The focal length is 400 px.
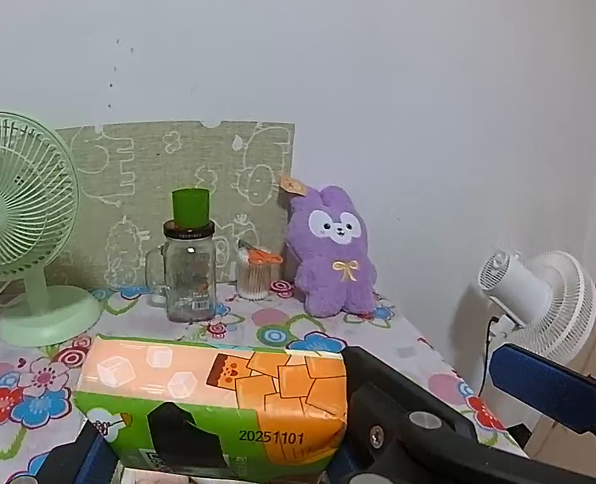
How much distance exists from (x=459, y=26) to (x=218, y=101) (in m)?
0.530

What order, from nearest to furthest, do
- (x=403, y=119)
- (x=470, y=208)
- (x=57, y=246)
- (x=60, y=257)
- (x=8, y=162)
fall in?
(x=8, y=162) < (x=57, y=246) < (x=60, y=257) < (x=403, y=119) < (x=470, y=208)

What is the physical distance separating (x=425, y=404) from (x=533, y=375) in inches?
3.21

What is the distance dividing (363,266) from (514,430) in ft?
3.832

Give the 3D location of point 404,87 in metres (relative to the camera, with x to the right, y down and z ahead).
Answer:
(0.211, -0.296, 0.701)

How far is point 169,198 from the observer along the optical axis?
0.634 m

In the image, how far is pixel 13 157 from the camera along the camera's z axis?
1.127ft

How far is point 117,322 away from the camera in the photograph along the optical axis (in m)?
0.531

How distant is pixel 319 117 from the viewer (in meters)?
0.671

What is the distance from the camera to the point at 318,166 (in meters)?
0.697

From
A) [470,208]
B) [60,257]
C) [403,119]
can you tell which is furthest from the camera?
[470,208]

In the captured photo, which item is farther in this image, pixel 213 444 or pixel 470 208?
pixel 470 208

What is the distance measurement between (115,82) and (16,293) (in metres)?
0.404

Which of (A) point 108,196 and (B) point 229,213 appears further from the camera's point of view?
(B) point 229,213

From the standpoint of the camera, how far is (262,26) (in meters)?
0.593

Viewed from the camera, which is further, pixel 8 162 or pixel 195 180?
pixel 195 180

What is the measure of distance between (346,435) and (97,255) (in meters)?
0.638

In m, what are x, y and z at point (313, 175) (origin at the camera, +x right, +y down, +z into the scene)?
(0.029, -0.118, 0.699)

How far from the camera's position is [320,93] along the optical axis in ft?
2.160

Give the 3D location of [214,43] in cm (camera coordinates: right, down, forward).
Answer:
(-11.8, -32.7, 57.9)

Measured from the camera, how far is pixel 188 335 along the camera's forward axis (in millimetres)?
518

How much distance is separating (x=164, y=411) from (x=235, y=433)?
18 mm

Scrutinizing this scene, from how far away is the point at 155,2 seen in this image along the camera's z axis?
52.6 centimetres
